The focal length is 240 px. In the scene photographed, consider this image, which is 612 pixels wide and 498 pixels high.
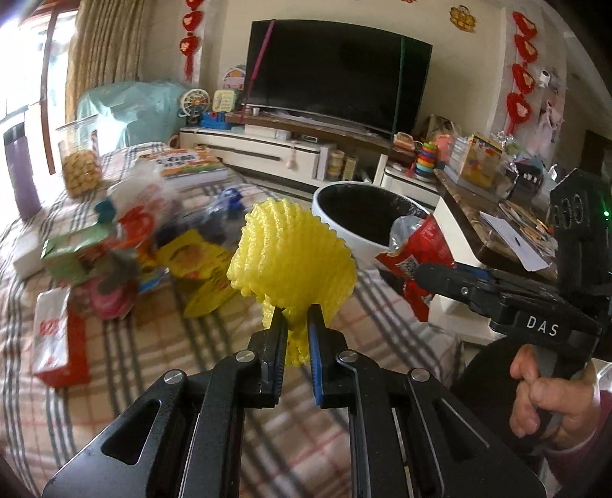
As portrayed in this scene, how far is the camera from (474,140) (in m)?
0.66

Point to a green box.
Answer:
(64, 256)

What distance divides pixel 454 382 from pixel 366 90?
149.7cm

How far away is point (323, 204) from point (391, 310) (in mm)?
202

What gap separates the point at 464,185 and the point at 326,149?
83.0 cm

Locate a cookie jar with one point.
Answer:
(78,168)

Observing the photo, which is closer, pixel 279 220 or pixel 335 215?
pixel 279 220

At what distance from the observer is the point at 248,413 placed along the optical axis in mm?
128

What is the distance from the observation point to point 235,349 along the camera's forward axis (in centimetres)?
16.4

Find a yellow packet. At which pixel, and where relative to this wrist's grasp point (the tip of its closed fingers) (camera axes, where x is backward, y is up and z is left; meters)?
(195,261), offset (-0.041, 0.028, 0.076)

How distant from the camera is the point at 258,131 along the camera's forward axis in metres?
1.43

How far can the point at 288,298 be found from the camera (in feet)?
0.35

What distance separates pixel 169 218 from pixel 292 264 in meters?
0.15

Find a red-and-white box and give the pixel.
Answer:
(53, 340)

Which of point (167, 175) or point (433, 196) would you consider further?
point (433, 196)

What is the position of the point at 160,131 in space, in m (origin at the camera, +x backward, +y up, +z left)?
(-1.418, 0.918, 1.021)

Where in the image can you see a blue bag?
(229, 202)

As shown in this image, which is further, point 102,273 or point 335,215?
point 335,215

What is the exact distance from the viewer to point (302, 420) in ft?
0.43

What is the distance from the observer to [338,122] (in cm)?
134.8

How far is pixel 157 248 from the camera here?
0.575ft

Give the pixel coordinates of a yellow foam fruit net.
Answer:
(290, 264)

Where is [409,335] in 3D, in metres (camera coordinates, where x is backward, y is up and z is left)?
(-0.188, -0.076, -0.105)
